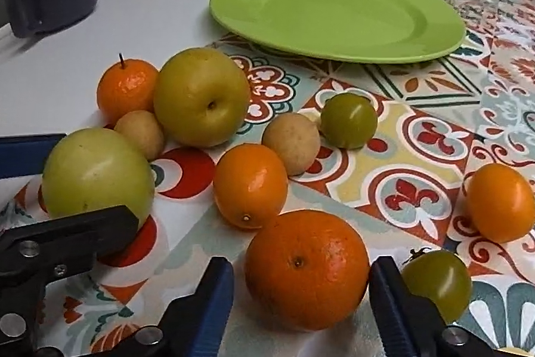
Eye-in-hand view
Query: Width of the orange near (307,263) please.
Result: 1.6 in
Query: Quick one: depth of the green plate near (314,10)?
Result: 12.2 in
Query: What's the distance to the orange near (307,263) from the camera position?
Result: 4.3 in
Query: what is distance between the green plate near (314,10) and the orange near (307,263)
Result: 10.3 in
